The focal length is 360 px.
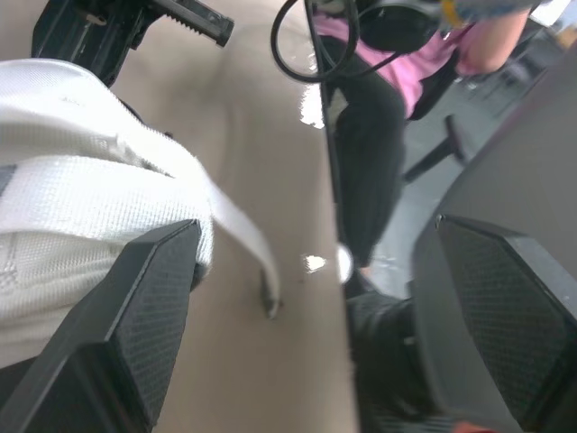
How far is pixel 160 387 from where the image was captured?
0.073 metres

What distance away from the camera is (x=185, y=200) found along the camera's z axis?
0.344 ft

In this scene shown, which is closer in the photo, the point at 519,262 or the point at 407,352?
the point at 519,262

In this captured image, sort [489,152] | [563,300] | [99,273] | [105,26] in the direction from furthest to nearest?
[489,152], [105,26], [99,273], [563,300]

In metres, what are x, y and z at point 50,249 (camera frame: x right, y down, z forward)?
(-0.060, 0.009, 0.088)

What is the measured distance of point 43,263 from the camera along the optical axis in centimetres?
8.7

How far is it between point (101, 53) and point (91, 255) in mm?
120

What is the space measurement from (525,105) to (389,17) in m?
0.128

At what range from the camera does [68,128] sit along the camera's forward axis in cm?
9.3

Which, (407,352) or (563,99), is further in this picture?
(407,352)

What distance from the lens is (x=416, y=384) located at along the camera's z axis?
271 mm

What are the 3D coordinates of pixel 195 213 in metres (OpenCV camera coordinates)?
(-0.028, 0.000, 0.106)

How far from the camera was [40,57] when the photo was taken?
0.468 feet

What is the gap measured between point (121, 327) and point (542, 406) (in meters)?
0.076

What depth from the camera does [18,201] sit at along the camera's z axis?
0.285ft

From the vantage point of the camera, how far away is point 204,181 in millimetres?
116

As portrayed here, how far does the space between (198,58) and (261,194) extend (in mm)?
130
